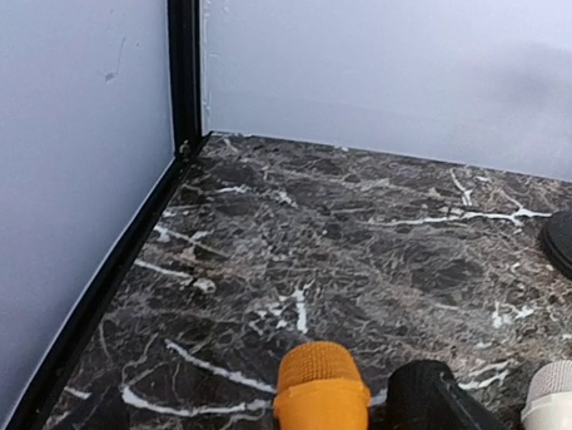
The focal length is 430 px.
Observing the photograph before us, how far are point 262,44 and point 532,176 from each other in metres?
0.365

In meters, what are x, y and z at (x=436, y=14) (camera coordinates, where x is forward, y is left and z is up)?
(0.415, -0.167, 0.215)

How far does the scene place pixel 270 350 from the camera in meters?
0.265

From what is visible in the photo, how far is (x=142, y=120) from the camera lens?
418mm

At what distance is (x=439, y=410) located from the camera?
0.285ft

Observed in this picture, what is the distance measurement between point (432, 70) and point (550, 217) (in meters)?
0.208

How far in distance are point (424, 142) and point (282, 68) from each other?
0.195 metres

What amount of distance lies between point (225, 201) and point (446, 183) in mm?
233

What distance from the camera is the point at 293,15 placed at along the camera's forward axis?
44.0cm

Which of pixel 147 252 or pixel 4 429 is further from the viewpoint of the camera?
pixel 147 252

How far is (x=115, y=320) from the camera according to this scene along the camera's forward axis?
0.888 ft

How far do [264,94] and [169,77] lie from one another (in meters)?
0.117

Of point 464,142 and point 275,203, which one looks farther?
point 464,142

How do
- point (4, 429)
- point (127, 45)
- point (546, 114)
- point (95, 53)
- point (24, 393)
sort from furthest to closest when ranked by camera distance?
point (546, 114) > point (127, 45) > point (95, 53) > point (24, 393) > point (4, 429)

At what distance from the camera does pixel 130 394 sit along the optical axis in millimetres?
228

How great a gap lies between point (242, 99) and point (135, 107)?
0.493 feet

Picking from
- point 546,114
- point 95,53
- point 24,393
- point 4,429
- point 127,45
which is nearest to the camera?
point 4,429

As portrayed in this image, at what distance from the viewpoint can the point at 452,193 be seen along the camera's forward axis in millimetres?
427

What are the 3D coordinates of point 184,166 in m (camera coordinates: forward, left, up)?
(0.476, 0.115, 0.055)

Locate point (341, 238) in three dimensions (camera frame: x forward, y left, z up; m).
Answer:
(0.359, -0.046, -0.020)

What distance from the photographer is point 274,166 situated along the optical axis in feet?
1.461

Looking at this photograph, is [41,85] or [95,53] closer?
[41,85]

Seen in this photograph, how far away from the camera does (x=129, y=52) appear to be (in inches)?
14.33
